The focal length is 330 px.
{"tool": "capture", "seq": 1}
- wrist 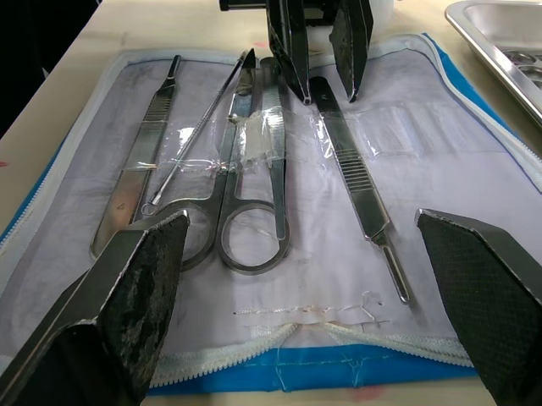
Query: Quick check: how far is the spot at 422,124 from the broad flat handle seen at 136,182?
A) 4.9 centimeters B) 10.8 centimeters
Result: B
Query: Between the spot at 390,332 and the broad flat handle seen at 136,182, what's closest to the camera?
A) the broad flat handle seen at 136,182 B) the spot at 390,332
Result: B
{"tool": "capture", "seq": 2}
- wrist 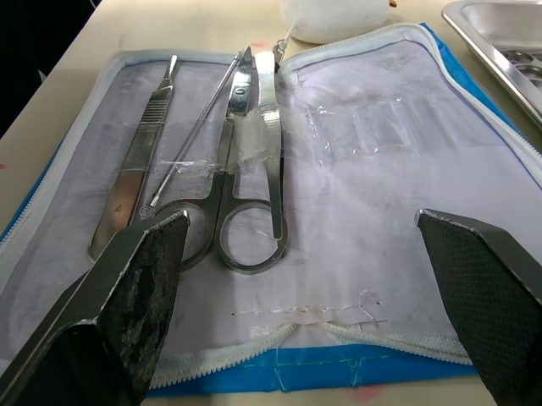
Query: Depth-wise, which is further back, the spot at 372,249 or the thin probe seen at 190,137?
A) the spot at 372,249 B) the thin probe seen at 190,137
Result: B
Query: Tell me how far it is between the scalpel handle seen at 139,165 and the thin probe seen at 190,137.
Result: 2.1 centimeters.
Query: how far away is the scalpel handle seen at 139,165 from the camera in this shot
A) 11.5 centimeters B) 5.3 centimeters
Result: A
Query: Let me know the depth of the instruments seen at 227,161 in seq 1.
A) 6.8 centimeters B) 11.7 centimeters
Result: B
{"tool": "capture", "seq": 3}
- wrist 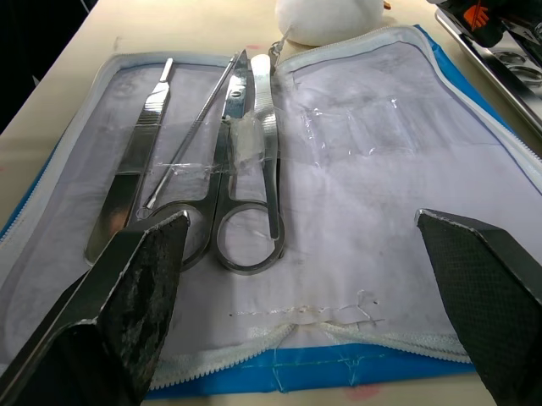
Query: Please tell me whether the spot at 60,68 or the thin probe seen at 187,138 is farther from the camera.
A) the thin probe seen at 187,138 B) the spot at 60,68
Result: B
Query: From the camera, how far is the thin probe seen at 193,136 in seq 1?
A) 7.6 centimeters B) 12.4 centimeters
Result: B
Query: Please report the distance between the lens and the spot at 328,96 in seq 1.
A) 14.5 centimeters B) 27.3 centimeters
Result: A
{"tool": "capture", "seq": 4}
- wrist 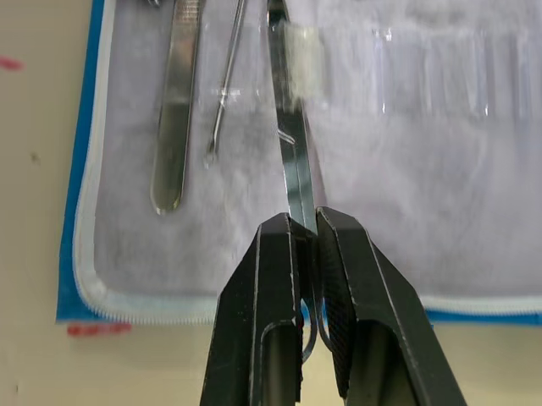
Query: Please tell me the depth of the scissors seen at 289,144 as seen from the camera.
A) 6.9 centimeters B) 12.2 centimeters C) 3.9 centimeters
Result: B
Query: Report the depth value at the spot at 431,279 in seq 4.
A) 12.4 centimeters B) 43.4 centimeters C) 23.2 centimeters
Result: A
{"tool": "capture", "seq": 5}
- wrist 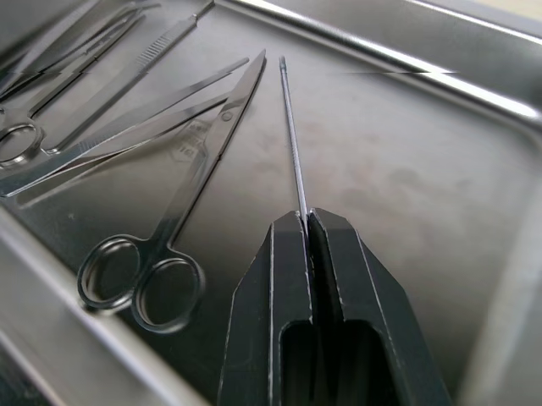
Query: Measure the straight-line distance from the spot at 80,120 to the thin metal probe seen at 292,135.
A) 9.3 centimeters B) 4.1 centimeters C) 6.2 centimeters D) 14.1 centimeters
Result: A
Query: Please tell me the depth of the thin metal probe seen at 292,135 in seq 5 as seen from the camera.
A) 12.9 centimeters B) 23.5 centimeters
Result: A
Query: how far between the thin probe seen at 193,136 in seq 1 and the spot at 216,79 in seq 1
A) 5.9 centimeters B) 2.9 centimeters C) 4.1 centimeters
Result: C
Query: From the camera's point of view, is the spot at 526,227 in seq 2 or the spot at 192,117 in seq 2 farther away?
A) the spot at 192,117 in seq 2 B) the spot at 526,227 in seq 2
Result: A
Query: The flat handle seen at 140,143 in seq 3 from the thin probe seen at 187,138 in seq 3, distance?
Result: 1.8 centimeters.
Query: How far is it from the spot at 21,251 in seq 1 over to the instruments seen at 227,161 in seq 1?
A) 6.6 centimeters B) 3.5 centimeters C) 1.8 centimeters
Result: A
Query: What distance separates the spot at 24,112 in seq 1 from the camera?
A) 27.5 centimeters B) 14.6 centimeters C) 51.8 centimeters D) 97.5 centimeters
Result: B
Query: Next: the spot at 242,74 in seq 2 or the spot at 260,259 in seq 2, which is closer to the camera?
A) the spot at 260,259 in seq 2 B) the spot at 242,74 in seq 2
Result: A
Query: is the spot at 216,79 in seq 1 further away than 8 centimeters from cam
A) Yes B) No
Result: A
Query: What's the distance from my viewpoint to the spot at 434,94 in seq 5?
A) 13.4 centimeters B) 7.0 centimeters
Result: A
